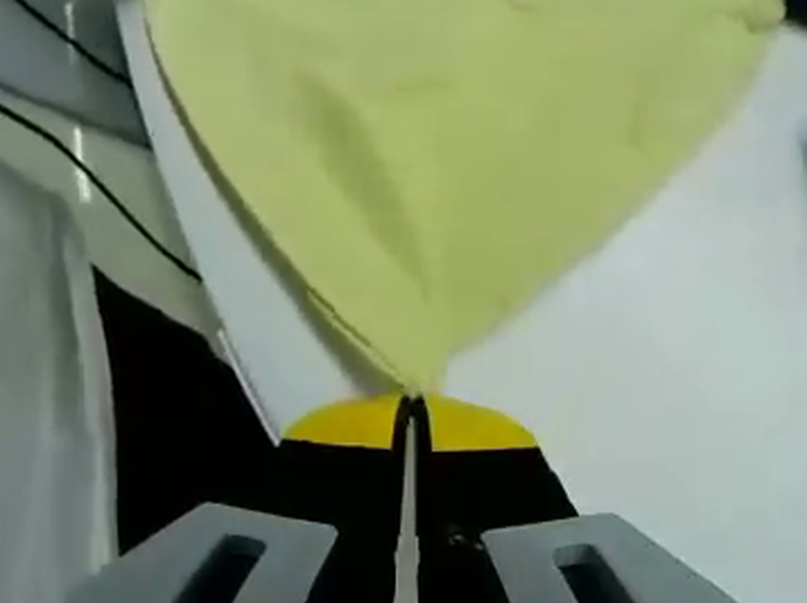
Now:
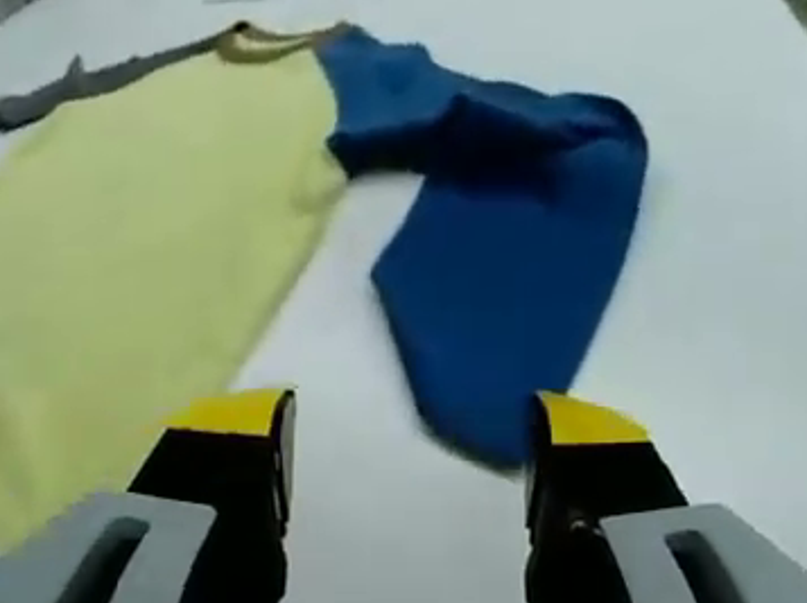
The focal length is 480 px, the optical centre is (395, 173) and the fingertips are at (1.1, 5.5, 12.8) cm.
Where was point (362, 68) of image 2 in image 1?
out of view
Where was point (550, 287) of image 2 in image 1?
out of view
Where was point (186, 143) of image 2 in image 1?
out of view
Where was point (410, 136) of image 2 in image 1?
out of view
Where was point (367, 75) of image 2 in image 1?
out of view
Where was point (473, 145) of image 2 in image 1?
out of view
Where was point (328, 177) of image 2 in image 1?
[774, 9]
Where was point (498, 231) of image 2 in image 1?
out of view
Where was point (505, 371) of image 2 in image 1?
out of view
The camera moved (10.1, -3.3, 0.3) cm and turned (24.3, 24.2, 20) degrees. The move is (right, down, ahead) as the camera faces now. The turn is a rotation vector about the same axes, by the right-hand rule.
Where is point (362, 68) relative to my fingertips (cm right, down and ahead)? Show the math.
Match in image 1: out of view, so can't triangulate
Depth by eye ≈ 32.9 cm
Right of the camera = (x − centre x) × depth / focal length = (362 − 395) × 32.9 / 480 = -2.3 cm
Down from the camera = (y − centre y) × depth / focal length = (68 − 173) × 32.9 / 480 = -7.2 cm
From the fingertips = (right, down, depth) − fingertips = (-2.3, -7.2, 32.9) − (1.1, 5.5, 12.8) = (-3.4, -12.7, 20.1) cm
Would the fingertips close on that exact spot? no
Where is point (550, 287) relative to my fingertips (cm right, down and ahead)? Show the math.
Match in image 1: out of view, so can't triangulate
Depth by eye ≈ 17.2 cm
Right of the camera ≈ 5.9 cm
Down from the camera ≈ 4.3 cm
From the fingertips = (right, down, depth) − fingertips = (5.9, 4.3, 17.2) − (1.1, 5.5, 12.8) = (4.8, -1.2, 4.4) cm
Would the fingertips close on that exact spot? no
